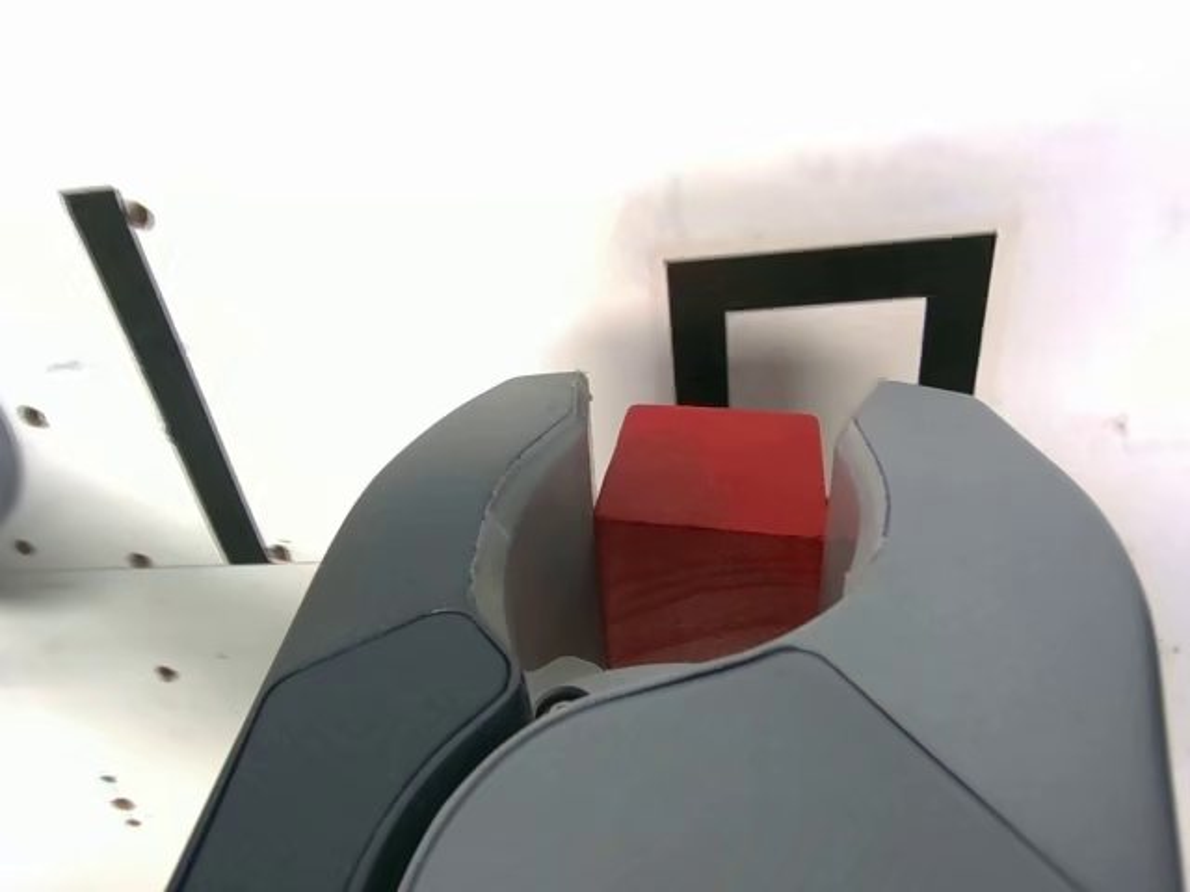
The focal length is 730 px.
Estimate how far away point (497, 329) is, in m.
0.24
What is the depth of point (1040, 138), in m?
0.20
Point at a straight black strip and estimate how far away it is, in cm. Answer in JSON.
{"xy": [97, 212], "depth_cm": 23.3}
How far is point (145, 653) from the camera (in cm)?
33.2
